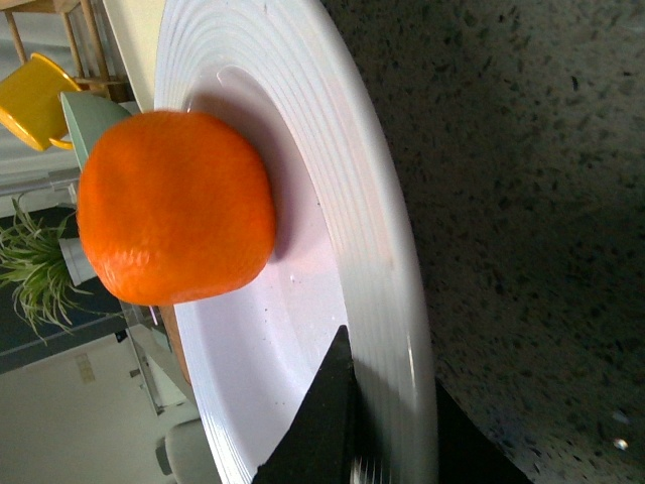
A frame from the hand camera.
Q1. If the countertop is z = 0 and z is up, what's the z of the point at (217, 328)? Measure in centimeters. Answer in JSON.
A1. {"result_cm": 2.8}

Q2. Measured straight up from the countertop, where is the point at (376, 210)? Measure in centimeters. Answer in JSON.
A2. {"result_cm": 4.3}

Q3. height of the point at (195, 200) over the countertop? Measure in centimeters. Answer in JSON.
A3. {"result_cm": 4.5}

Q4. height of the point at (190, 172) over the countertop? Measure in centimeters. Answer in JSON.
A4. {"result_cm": 4.4}

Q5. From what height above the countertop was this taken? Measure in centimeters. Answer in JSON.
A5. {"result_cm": 8.4}

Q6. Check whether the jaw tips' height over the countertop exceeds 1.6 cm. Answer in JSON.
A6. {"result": true}

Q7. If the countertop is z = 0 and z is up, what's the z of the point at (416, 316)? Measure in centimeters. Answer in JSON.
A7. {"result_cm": 4.4}

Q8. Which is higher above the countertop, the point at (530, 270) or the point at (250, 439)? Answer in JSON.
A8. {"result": "point at (250, 439)"}

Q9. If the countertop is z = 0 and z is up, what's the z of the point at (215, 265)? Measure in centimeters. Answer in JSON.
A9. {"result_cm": 4.3}

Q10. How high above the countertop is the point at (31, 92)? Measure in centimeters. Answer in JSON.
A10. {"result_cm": 6.7}

